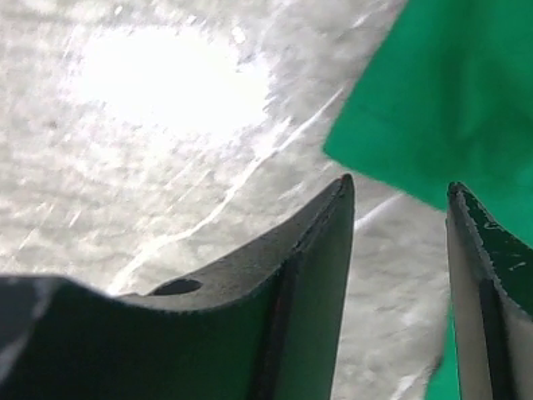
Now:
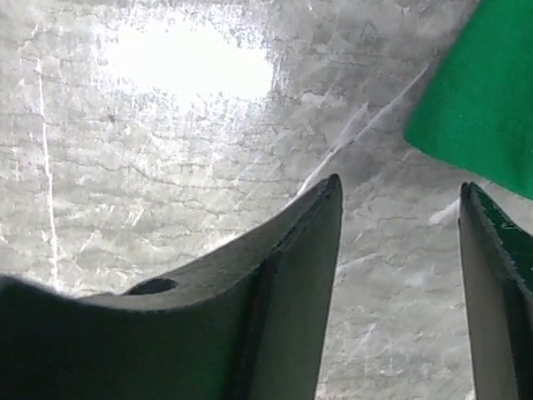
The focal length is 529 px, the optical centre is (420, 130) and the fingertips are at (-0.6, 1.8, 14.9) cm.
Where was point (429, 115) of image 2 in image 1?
[346, 130]
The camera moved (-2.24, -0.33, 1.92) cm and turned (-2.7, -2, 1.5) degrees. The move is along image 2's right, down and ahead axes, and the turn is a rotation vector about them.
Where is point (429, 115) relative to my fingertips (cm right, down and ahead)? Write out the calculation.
Match in image 1: (346, 130)
Lens distortion: small
Without the rotation = (346, 130) rotated by (2.7, 2, -1.5) degrees = (364, 107)
Parallax in x = 364 - 429 = -65 px
Pixels from centre = 364 - 420 = -56 px
Depth = (focal length × move right - pixels from centre × move ahead) / parallax = (529 × (-2.24) - (-56) × 1.92) / (-65) = (-1184.96 - (-107.52)) / (-65) = -1077.44 / (-65) = 16.6 cm
Right of the camera = (x - centre x) × depth / focal length = (429 - 420) × 16.6 / 529 = 0.3 cm
Down from the camera = (y - centre y) × depth / focal length = (115 - 130) × 16.6 / 529 = -0.5 cm
Offset = (right, down, depth) - fingertips = (0.3, -0.5, 16.6) - (-0.6, 1.8, 14.9) = (0.9, -2.3, 1.7) cm
Between the fingers? no
